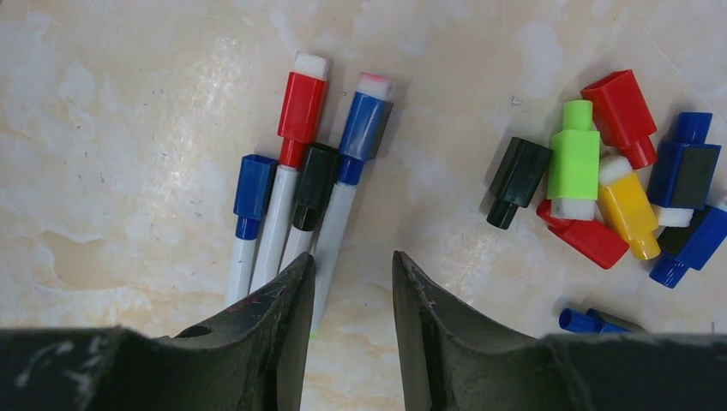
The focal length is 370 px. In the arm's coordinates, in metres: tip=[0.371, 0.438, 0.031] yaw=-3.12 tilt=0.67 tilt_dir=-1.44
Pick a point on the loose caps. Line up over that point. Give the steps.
Loose caps: pixel (573, 167)
Spot straight below the gripper: (355, 252)
Error right in the picture ≈ 0.076 m
Error up in the picture ≈ 0.039 m
Picture right, in the arm's axes = (cos(yaw), sin(yaw)) = (cos(-3.12), sin(-3.12)) = (-1.000, -0.022)
Picture up, in the arm's axes = (-sin(yaw), cos(yaw)) = (0.022, -1.000)
Move = error right × picture right + error up × picture up = 0.076 × (-1.000, -0.022) + 0.039 × (0.022, -1.000) = (-0.075, -0.041) m
Goal = tip + move = (0.371, 0.438) + (-0.075, -0.041) = (0.296, 0.397) m
Length of the move = √((-0.075)² + (-0.041)²) = 0.085 m
Lined up before moving (within 0.02 m)? 0.085 ≥ 0.02, so no
